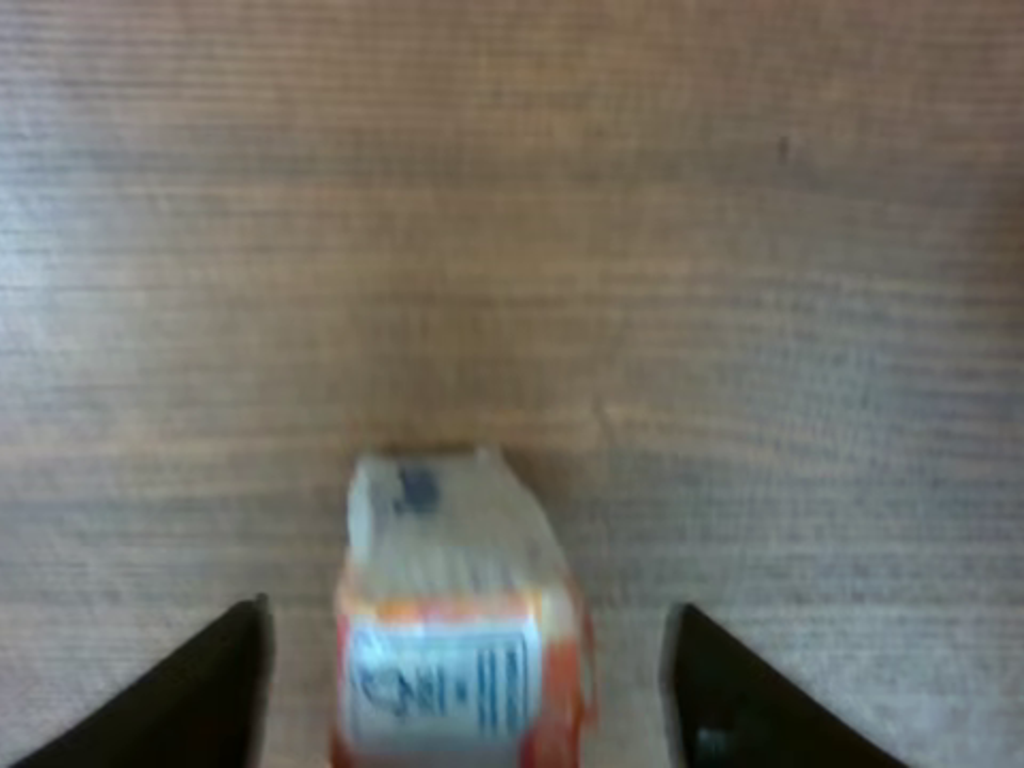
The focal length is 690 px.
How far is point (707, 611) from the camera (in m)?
0.125
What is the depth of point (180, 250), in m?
0.110
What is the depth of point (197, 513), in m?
0.117
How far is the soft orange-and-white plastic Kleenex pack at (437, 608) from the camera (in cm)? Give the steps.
Actual span: about 2.6 cm
Endpoints: (338, 608), (583, 608)
Apparent span = 583 - 338 = 245 px
Distance from the camera = focal length * actual span / apparent span = 690 * 2.6 / 245 = 7.3 cm
